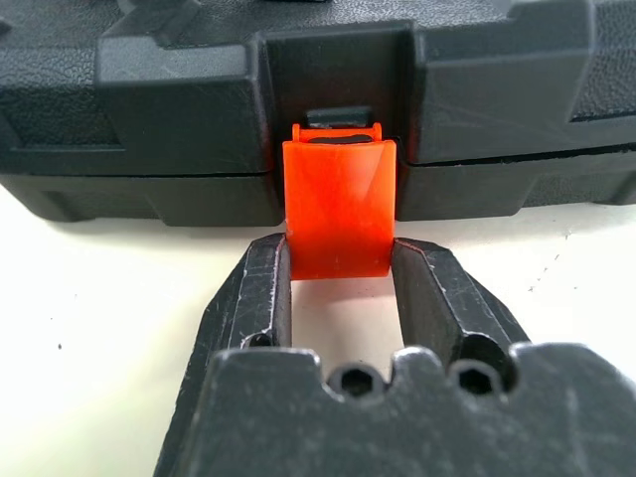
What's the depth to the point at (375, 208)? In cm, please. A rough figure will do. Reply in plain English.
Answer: It's roughly 10 centimeters from the lens.
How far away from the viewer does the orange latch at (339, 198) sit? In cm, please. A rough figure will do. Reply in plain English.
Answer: I'd estimate 9 centimeters.
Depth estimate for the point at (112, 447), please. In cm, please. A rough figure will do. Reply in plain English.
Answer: The point at (112, 447) sits about 9 centimeters away.
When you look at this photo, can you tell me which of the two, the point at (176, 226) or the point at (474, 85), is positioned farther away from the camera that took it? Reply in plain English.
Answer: The point at (176, 226) lies farther out.
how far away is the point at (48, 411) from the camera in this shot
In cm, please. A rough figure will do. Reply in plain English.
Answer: 10 centimeters, roughly.
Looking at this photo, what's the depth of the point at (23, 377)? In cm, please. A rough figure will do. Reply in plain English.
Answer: It's 10 centimeters away.
